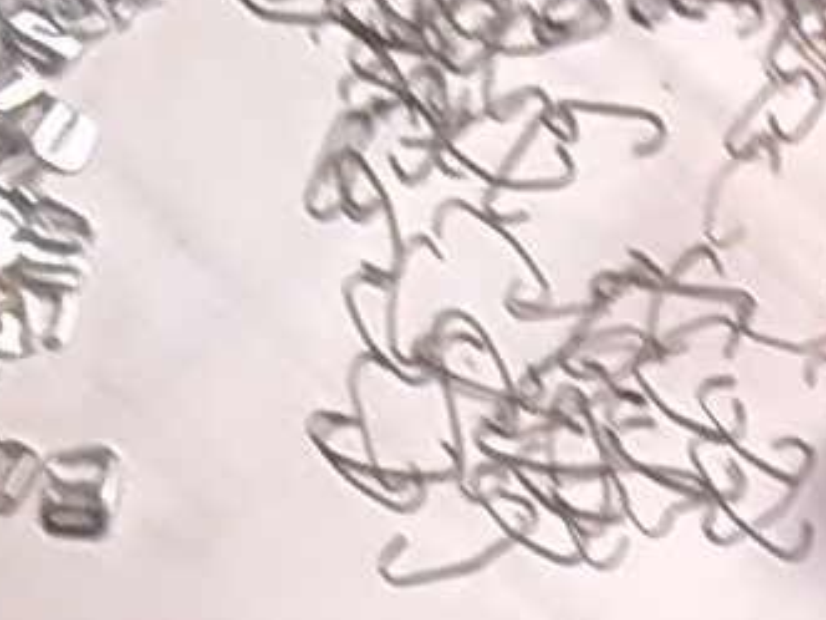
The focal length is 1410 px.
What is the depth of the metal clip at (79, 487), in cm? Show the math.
Endpoints: (80, 446), (80, 542)
True size ~ 2.5 cm
Size in pixels = 542 - 446 = 96 px
Depth = focal length * true size / size in pixels = 1410 * 2.5 / 96 = 36.7 cm
